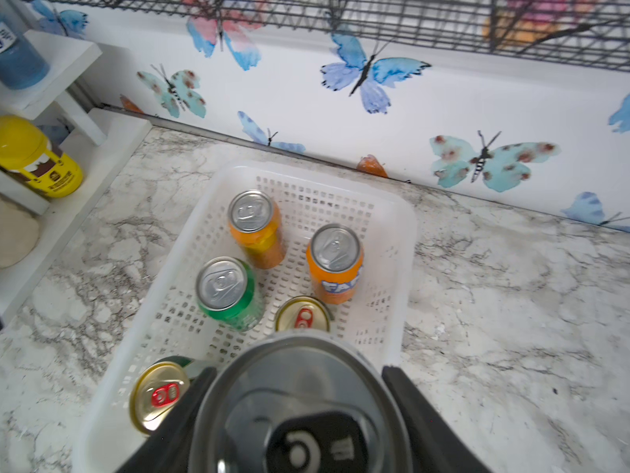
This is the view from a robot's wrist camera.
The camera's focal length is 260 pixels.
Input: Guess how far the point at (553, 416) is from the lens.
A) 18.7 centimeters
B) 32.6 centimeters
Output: B
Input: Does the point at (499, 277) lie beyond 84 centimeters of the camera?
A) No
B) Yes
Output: A
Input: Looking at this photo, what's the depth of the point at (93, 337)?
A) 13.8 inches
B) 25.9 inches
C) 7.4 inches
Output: A
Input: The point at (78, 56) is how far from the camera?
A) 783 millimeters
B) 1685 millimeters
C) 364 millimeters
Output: C
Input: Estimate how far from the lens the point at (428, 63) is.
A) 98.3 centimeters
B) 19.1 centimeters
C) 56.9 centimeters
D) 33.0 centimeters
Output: D
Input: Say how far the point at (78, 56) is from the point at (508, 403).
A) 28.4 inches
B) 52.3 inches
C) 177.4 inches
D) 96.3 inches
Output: A
